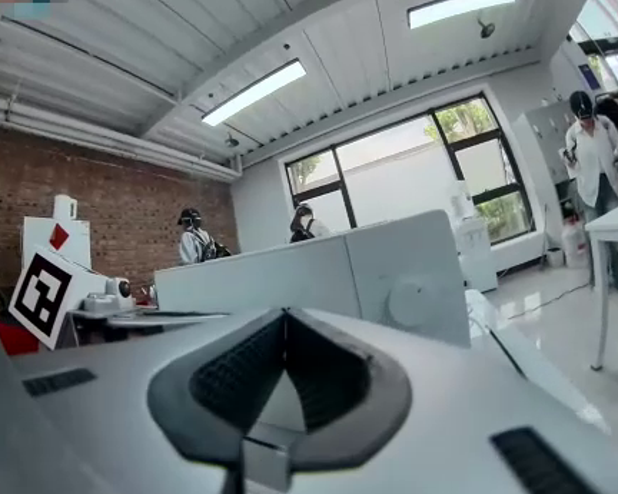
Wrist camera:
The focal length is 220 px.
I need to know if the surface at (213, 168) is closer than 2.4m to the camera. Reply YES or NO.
NO
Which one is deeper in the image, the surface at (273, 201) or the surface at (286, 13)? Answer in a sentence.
The surface at (273, 201) is further away.
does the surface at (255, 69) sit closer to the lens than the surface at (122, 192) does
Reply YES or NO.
YES
